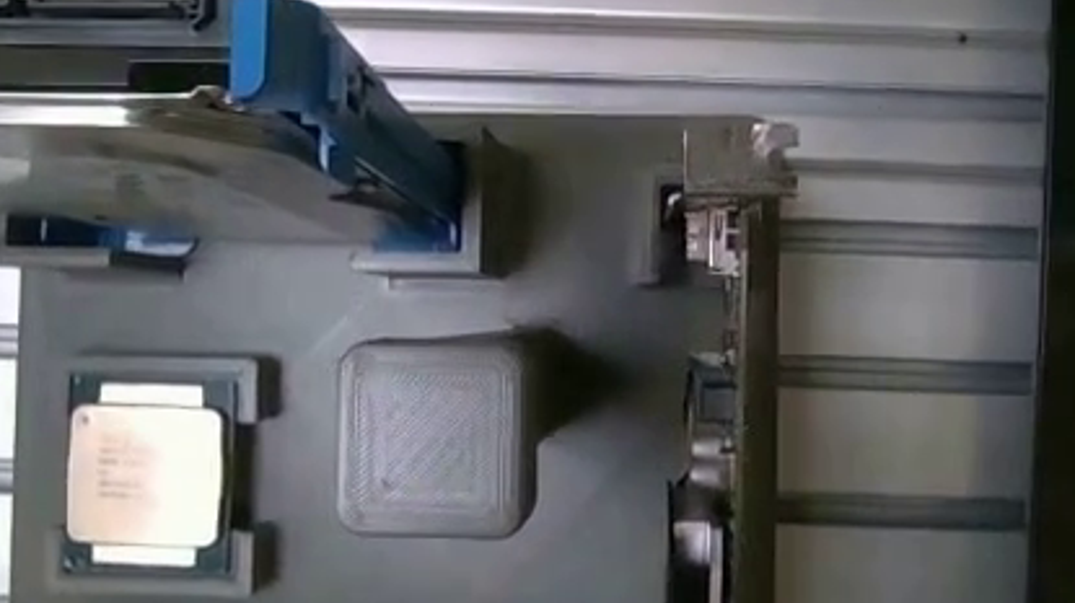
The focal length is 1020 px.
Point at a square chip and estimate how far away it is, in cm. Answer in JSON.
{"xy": [148, 472], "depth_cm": 27.6}
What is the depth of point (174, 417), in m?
0.28
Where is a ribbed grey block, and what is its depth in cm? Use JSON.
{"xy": [433, 436], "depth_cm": 15.0}
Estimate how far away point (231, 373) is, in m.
0.28
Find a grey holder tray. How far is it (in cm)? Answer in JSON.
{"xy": [299, 317], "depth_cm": 29.2}
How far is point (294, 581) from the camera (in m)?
0.29
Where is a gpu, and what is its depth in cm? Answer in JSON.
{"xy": [700, 531], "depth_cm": 21.8}
